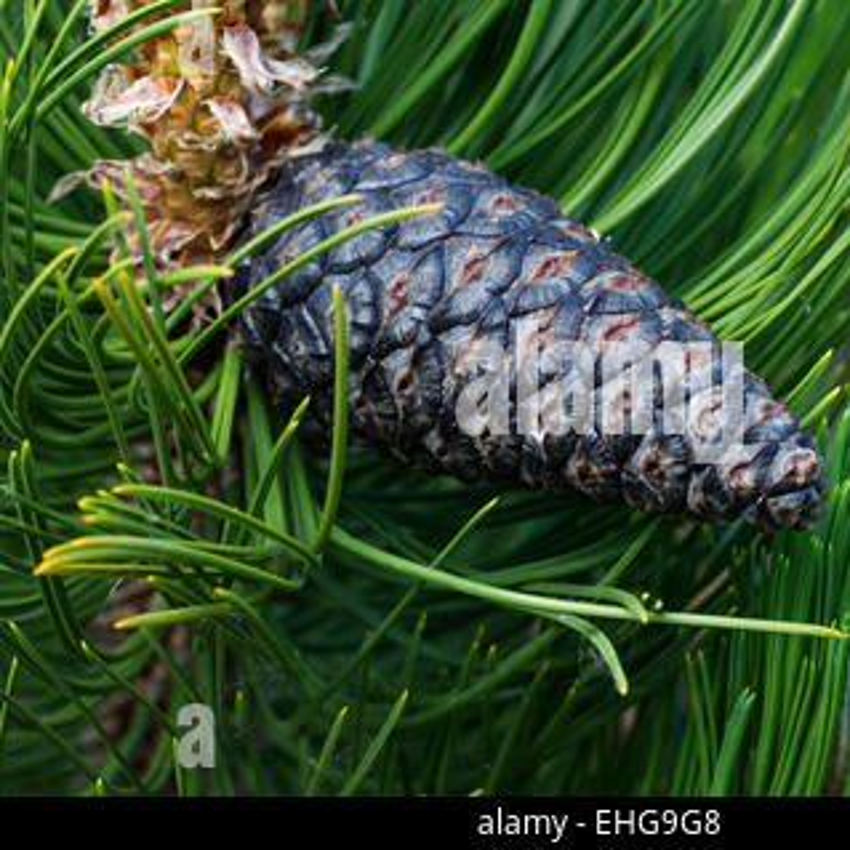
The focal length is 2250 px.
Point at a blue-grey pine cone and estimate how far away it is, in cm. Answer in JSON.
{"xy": [488, 302], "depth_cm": 25.4}
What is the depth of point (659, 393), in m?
0.247
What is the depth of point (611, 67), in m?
0.293
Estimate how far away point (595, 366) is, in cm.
24.8
